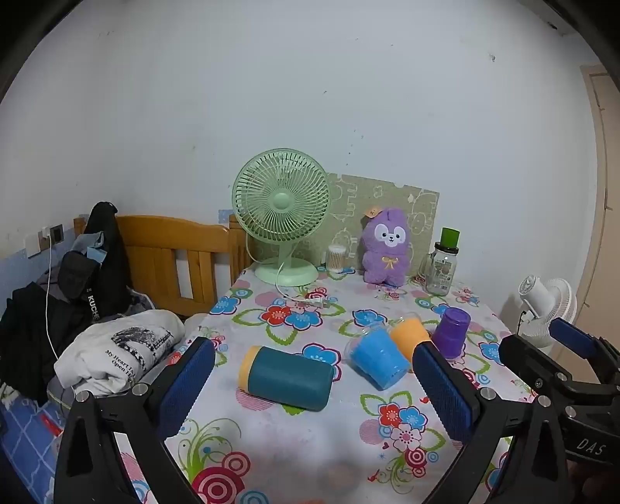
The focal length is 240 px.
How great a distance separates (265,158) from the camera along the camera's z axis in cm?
45.6

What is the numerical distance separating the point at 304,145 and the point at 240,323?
517 mm

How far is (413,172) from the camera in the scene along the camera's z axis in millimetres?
635

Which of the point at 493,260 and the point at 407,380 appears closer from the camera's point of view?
the point at 407,380

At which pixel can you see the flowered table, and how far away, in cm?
[295,458], 19.7 cm

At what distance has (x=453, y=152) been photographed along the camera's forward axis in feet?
1.949

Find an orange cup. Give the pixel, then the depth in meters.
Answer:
(409, 337), 0.338 meters

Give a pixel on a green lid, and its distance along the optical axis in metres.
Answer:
[450, 238], 0.560 metres

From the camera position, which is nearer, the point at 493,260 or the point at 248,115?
the point at 248,115

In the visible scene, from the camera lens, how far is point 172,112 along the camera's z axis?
58.1 cm

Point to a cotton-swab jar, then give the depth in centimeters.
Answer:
[335, 258], 69.8 centimeters

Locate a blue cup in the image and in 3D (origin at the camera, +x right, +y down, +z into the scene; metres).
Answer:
(378,359), at (0.088, 0.120, 0.297)

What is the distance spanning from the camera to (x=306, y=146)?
2.062ft

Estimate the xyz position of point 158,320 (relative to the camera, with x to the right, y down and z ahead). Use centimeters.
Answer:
(-43.0, 14.0, 55.4)

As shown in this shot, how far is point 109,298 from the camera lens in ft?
1.986

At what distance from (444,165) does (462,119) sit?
191 mm

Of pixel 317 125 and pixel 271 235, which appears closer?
pixel 271 235

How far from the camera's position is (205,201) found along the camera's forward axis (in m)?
0.697

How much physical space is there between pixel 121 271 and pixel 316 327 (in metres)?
0.759

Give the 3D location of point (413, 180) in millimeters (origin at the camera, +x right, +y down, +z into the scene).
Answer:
(307, -274, 643)

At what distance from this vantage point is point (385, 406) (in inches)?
10.73

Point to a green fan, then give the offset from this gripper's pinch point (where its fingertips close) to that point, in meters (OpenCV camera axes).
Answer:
(281, 209), offset (-0.064, -0.161, 0.354)
